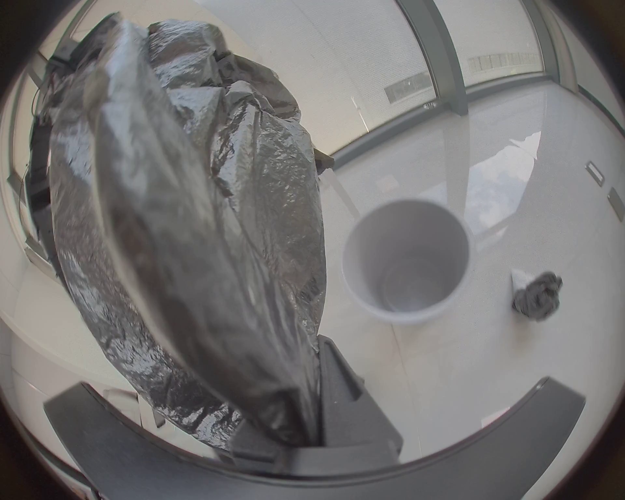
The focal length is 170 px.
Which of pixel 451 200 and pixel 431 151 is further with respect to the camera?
pixel 431 151

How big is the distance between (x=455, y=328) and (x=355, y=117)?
37.95 inches

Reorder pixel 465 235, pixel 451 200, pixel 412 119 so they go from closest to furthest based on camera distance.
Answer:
pixel 465 235, pixel 451 200, pixel 412 119

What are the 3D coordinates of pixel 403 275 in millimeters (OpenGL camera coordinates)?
(254, -70, -431)

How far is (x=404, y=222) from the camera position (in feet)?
1.066

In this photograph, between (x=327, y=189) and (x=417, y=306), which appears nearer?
(x=417, y=306)

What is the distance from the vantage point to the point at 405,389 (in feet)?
1.000

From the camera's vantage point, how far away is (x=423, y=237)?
33.6cm

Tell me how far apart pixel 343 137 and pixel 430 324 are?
0.920 m

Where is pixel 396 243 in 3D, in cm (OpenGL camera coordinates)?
(20.6, 1.6, -38.2)

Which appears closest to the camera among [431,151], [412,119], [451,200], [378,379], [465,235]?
[465,235]

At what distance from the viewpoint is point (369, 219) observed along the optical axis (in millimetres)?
322

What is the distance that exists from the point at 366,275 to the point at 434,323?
0.221m

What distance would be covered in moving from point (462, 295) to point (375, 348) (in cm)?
26.3

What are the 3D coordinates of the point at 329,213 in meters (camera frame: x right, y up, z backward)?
(0.077, 0.166, -0.743)

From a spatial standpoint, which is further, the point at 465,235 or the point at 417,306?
the point at 417,306

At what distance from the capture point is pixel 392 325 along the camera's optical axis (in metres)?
0.402

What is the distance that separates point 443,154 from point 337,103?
0.538 meters

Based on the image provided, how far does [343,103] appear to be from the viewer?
0.653 metres

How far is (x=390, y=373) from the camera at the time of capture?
13.60 inches

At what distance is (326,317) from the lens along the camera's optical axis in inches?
20.76

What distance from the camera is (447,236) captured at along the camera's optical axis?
262mm

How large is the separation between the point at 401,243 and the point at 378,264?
3.12 inches
